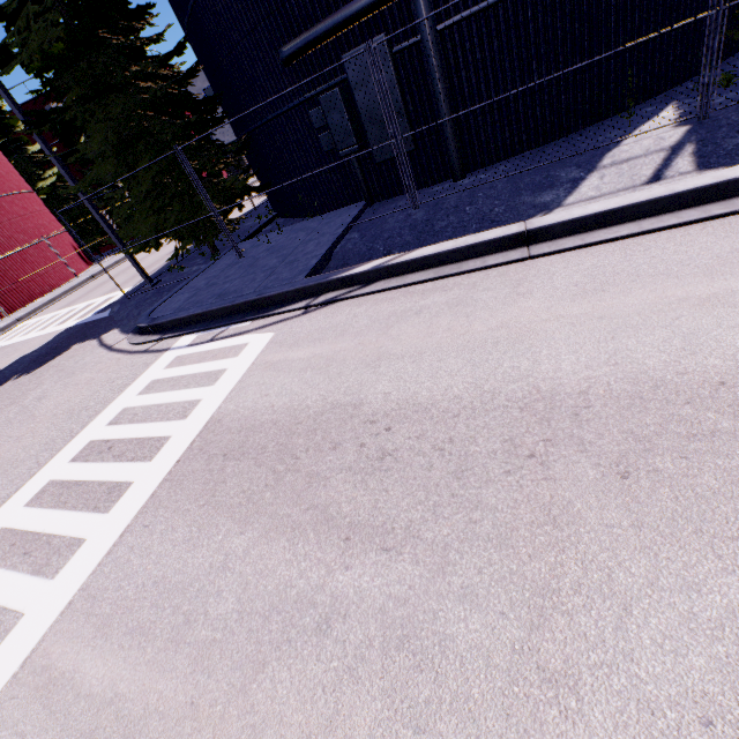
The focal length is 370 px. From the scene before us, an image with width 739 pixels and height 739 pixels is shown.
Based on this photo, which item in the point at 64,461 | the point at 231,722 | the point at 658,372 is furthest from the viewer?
the point at 64,461

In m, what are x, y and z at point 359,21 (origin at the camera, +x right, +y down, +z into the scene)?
(-0.21, -7.44, 7.90)

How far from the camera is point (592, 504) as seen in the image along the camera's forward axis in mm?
2365

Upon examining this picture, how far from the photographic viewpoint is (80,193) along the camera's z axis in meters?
11.5

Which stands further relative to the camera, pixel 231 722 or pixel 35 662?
pixel 35 662

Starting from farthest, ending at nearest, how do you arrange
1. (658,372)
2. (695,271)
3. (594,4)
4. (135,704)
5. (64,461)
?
(594,4)
(64,461)
(695,271)
(658,372)
(135,704)

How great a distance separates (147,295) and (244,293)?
21.9ft

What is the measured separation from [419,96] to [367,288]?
5.75 metres

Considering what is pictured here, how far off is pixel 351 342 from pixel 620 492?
3.52 metres

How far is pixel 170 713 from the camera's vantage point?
2.31 meters

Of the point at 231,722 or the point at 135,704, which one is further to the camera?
the point at 135,704

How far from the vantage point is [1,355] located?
14242 mm

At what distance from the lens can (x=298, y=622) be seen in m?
2.45

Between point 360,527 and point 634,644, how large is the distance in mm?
1715

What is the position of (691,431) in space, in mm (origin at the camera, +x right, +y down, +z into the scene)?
(2172, 417, 2496)

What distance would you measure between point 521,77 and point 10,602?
12029 mm

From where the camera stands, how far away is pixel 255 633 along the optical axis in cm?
250

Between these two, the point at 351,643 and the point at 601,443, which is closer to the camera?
the point at 351,643

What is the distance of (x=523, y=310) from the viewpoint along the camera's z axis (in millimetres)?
4254

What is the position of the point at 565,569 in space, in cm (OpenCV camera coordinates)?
(113, 116, 214)

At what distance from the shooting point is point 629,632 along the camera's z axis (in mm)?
1840

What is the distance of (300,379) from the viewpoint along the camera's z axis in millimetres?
4848

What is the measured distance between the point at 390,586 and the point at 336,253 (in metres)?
7.21
